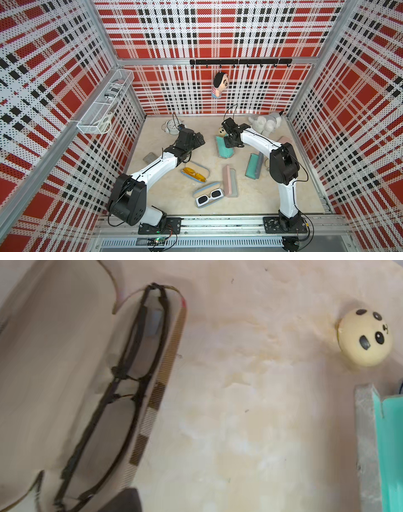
Measured in 3D, the distance from the table at column 240, row 420 to the spot at column 287, row 368 is 3 inches.
Looking through the camera, the table at column 240, row 420 is about 10 inches away.
Of the spot at column 127, row 403 and the spot at column 206, row 268, the more remote from the camera is the spot at column 206, row 268.
